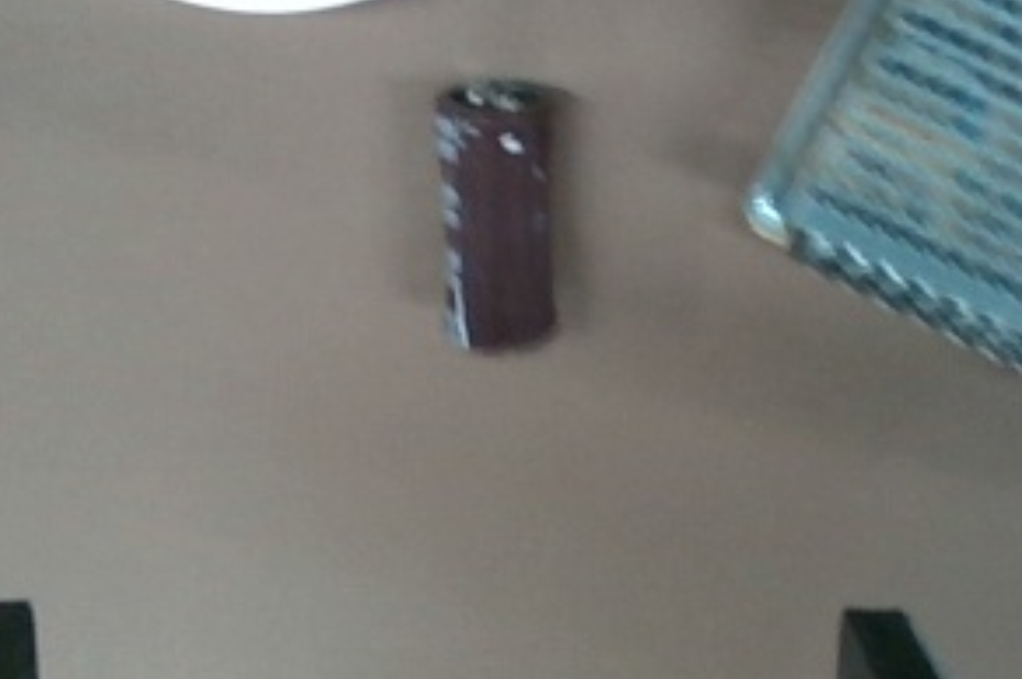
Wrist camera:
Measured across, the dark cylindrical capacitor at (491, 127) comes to 2.5 centimeters.
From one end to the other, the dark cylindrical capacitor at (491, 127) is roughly 6.5 centimeters.
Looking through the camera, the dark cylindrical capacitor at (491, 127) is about 31.7 centimeters away.
